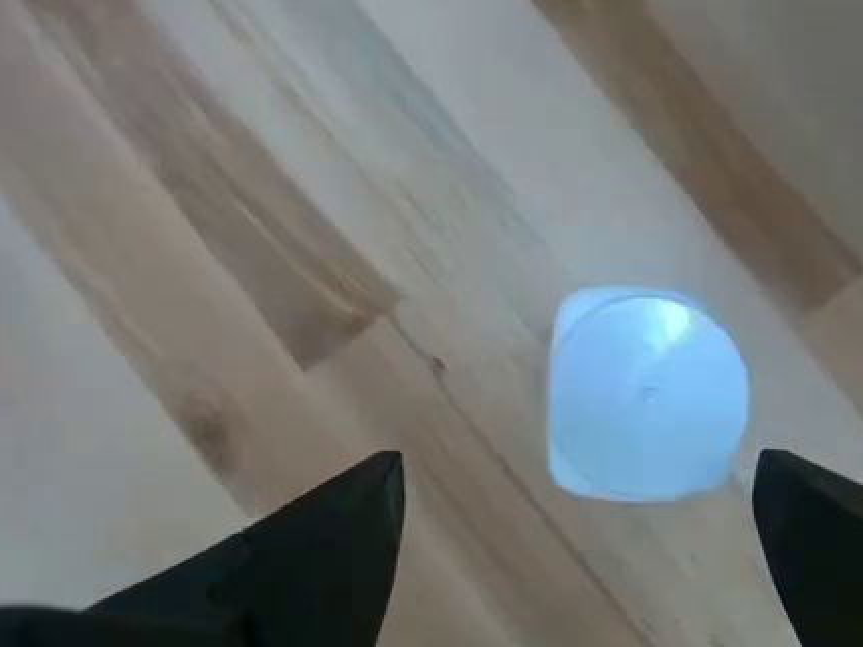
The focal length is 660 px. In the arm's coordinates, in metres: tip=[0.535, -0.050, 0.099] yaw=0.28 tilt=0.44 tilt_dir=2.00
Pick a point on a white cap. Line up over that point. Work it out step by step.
White cap: at (645, 362)
Spot straight below the gripper: (584, 473)
Gap right in the image: about 0.012 m
Gap up in the image: about 0.021 m
Image right, in the arm's axes = (cos(yaw), sin(yaw)) = (cos(0.28), sin(0.28)) = (0.961, 0.276)
Image up, in the arm's axes = (-sin(yaw), cos(yaw)) = (-0.276, 0.961)
Move = gap right * image right + gap up * image up = 0.012 * (0.961, 0.276) + 0.021 * (-0.276, 0.961) = (0.006, 0.023) m
Target = tip + move = (0.535, -0.050) + (0.006, 0.023) = (0.541, -0.027) m
Length of the move = sqrt(0.006^2 + 0.023^2) = 0.024 m
Lined up to begin with (within 0.02 m)? 0.024 >= 0.02, so no
